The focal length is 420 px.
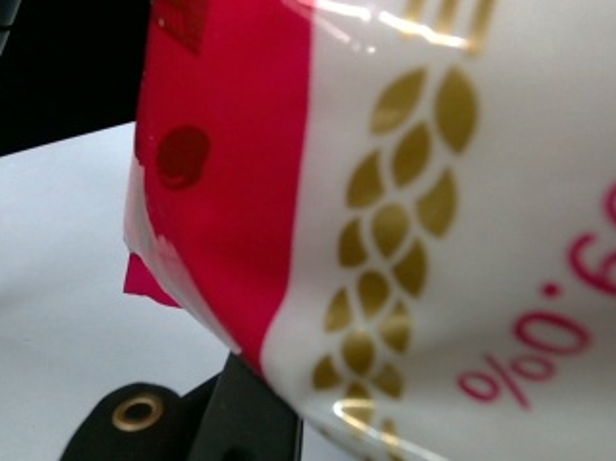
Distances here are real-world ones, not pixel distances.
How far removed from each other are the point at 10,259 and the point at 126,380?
0.433ft

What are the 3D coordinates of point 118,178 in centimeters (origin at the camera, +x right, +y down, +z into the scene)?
(-15.1, -4.2, 32.3)

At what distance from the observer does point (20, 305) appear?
0.717 ft

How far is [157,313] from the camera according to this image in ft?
0.71

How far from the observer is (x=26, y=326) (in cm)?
20.7

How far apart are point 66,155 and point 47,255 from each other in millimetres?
140

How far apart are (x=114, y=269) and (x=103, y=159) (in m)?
0.15

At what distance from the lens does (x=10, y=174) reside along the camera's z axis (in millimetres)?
328

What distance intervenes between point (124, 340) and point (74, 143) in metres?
0.25

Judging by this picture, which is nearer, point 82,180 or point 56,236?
point 56,236

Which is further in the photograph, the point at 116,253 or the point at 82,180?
the point at 82,180

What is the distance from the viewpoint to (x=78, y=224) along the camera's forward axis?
276mm

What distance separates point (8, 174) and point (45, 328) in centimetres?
19.3

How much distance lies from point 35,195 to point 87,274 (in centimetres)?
11.5

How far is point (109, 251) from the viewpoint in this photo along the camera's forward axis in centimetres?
25.4

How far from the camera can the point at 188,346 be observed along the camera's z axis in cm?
20.1

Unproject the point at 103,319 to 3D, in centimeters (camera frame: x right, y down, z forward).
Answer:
(-10.8, 4.7, 21.2)

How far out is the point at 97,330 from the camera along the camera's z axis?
206 mm

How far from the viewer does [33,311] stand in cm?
21.6

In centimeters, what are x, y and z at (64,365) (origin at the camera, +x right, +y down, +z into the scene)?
(-11.6, 6.4, 19.0)
